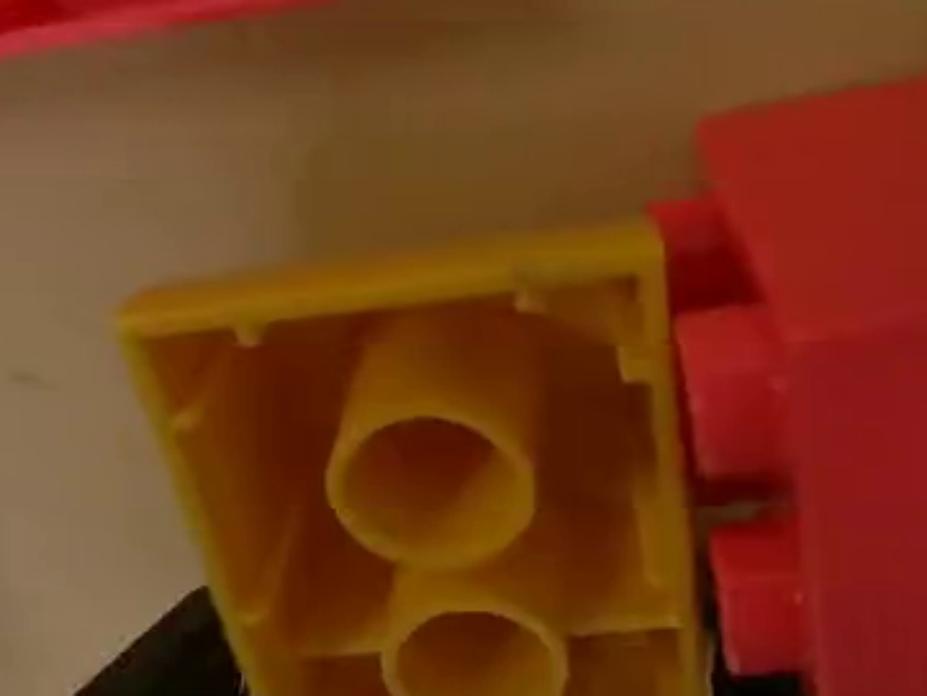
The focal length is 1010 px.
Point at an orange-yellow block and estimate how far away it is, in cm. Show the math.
Location: (424, 448)
Edges: (222, 612), (693, 546)
Apparent size = √((693 − 222)² + (612 − 546)²) = 476 px
Physical size ≈ 3.2 cm
Depth = focal length × physical size ÷ apparent size = 1010 × 3.2 ÷ 476 = 6.8 cm
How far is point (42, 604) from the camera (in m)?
0.10
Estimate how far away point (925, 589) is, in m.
0.05
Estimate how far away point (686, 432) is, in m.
0.06
